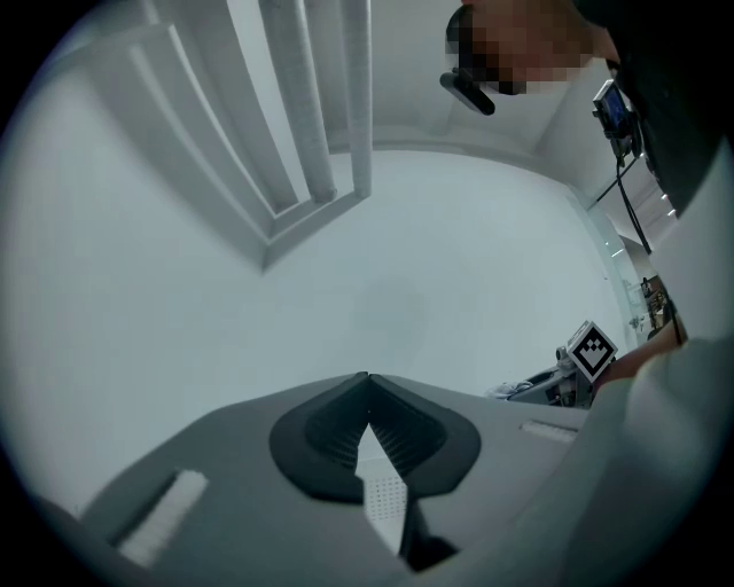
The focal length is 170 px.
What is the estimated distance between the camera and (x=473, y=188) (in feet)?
3.011

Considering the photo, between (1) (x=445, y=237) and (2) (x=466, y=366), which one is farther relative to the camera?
(1) (x=445, y=237)

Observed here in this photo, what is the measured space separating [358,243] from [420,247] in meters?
0.290

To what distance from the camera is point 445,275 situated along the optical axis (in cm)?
71.5

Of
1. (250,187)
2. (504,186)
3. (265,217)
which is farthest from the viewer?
(504,186)

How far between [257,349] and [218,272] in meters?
0.346

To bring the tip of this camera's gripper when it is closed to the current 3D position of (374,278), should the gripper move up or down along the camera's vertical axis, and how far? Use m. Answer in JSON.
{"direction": "up", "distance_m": 0.109}

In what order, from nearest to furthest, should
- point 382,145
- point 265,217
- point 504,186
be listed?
point 265,217 < point 504,186 < point 382,145

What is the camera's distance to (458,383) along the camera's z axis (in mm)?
560

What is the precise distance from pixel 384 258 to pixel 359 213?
12.04 inches

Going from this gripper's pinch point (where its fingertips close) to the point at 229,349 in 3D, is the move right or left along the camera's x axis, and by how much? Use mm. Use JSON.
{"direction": "left", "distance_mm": 495}

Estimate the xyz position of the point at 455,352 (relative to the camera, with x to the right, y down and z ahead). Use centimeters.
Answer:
(34.0, 23.7, 60.2)

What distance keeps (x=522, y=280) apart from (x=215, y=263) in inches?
51.32

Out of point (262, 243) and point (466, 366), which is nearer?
point (466, 366)

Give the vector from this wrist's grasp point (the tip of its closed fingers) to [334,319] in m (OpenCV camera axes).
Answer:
(-0.138, 0.059, 0.563)

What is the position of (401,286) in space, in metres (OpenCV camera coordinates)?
(0.144, -0.021, 0.709)

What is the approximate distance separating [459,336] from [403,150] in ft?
4.420

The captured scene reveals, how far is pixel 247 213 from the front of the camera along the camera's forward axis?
0.649 m

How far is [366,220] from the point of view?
2.769ft

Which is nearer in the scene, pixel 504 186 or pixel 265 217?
pixel 265 217

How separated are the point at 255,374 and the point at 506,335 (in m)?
1.060

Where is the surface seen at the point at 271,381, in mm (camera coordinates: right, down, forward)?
(-380, 358, 589)

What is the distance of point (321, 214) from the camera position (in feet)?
2.882

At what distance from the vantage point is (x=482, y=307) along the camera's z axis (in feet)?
2.152

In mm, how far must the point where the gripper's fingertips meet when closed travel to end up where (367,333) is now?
549

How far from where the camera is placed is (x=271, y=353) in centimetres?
62.9

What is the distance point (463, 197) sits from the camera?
2.905 feet
